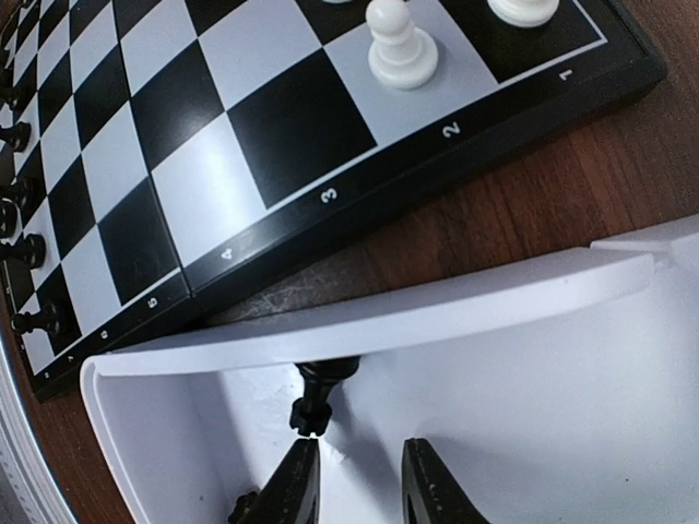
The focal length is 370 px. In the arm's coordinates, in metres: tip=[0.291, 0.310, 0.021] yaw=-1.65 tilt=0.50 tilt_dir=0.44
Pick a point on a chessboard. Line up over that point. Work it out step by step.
Chessboard: pixel (216, 141)
Where the gripper would land: (366, 447)
Error right in the picture ≈ -0.036 m
Error up in the picture ≈ 0.087 m
Picture right, in the arm's axes = (cos(yaw), sin(yaw)) = (cos(-1.65), sin(-1.65)) = (-0.079, -0.997)
Picture up, in the arm's axes = (-sin(yaw), cos(yaw)) = (0.997, -0.079)
Move = error right × picture right + error up × picture up = -0.036 × (-0.079, -0.997) + 0.087 × (0.997, -0.079) = (0.090, 0.029) m
New position = tip + move = (0.291, 0.310) + (0.090, 0.029) = (0.381, 0.339) m
Distance to move = √(0.090² + 0.029²) = 0.095 m
Lined up before moving (within 0.02 m)? 0.095 ≥ 0.02, so no
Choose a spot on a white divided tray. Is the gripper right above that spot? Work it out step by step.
White divided tray: pixel (544, 371)
Where the gripper would land: (366, 447)
Error right in the picture ≈ 0.048 m
Error up in the picture ≈ 0.025 m
Picture right, in the arm's axes = (cos(yaw), sin(yaw)) = (cos(-1.65), sin(-1.65)) = (-0.079, -0.997)
Picture up, in the arm's axes = (-sin(yaw), cos(yaw)) = (0.997, -0.079)
Move = error right × picture right + error up × picture up = 0.048 × (-0.079, -0.997) + 0.025 × (0.997, -0.079) = (0.021, -0.050) m
New position = tip + move = (0.291, 0.310) + (0.021, -0.050) = (0.312, 0.260) m
Distance to move = √(0.021² + (-0.050)²) = 0.054 m
Lined up (within 0.02 m)? 0.054 ≥ 0.02, so no
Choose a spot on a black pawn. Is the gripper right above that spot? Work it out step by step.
Black pawn: pixel (47, 321)
Where the gripper would land: (366, 447)
Error right in the picture ≈ -0.122 m
Error up in the picture ≈ 0.033 m
Picture right, in the arm's axes = (cos(yaw), sin(yaw)) = (cos(-1.65), sin(-1.65)) = (-0.079, -0.997)
Picture up, in the arm's axes = (-sin(yaw), cos(yaw)) = (0.997, -0.079)
Move = error right × picture right + error up × picture up = -0.122 × (-0.079, -0.997) + 0.033 × (0.997, -0.079) = (0.043, 0.119) m
New position = tip + move = (0.291, 0.310) + (0.043, 0.119) = (0.334, 0.429) m
Distance to move = √(0.043² + 0.119²) = 0.127 m
Lined up (within 0.02 m)? 0.127 ≥ 0.02, so no
